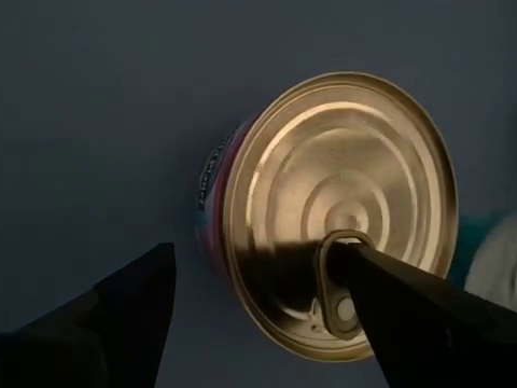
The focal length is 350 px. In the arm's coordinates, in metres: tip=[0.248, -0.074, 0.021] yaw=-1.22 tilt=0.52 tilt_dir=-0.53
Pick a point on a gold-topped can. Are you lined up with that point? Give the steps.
Gold-topped can: at (340, 210)
Where the gripper would land: (261, 258)
Error right in the image ≈ 0.019 m
Error up in the image ≈ 0.014 m
Image right, in the arm's axes = (cos(yaw), sin(yaw)) = (cos(-1.22), sin(-1.22)) = (0.344, -0.939)
Image up, in the arm's axes = (-sin(yaw), cos(yaw)) = (0.939, 0.344)
Move = error right × image right + error up × image up = 0.019 × (0.344, -0.939) + 0.014 × (0.939, 0.344) = (0.020, -0.013) m
Target = tip + move = (0.248, -0.074) + (0.020, -0.013) = (0.268, -0.087) m
Distance to move = √(0.020² + (-0.013)²) = 0.024 m
Lined up (within 0.02 m)? 0.024 ≥ 0.02, so no
